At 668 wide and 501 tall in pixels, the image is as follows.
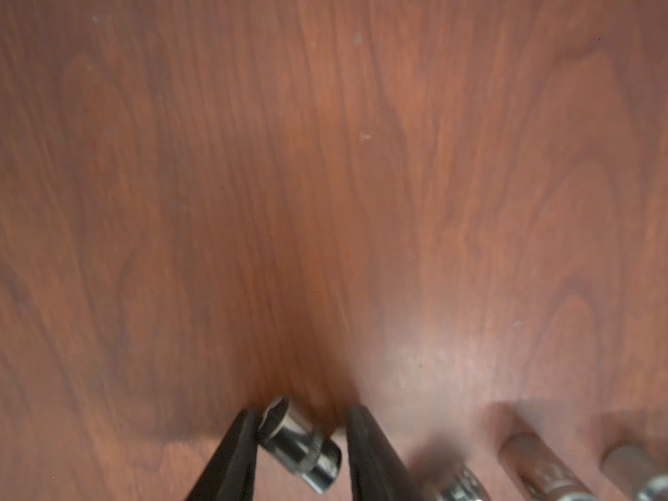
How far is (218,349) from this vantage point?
0.282 feet

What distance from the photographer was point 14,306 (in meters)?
0.077

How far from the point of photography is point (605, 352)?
101 mm

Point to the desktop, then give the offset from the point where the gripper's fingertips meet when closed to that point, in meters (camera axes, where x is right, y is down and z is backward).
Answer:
[300,173], offset (0.000, -0.073, 0.014)

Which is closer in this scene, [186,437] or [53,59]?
[53,59]

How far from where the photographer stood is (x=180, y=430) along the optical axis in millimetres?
90

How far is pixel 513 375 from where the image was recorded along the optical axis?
9.9 cm

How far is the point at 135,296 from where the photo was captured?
0.080 meters

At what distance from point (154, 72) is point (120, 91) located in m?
0.011

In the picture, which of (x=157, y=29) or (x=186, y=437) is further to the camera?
(x=186, y=437)

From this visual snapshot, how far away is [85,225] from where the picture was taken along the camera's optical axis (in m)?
0.075

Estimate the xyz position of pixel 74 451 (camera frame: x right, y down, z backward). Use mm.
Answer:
(-91, 66, -87)

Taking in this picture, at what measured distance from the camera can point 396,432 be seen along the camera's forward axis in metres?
0.098

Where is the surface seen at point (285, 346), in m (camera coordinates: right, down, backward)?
(-0.016, 0.029, -0.088)

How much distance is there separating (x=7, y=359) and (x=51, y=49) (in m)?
0.089

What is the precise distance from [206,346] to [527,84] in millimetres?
117

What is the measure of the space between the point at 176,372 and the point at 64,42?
9.2cm
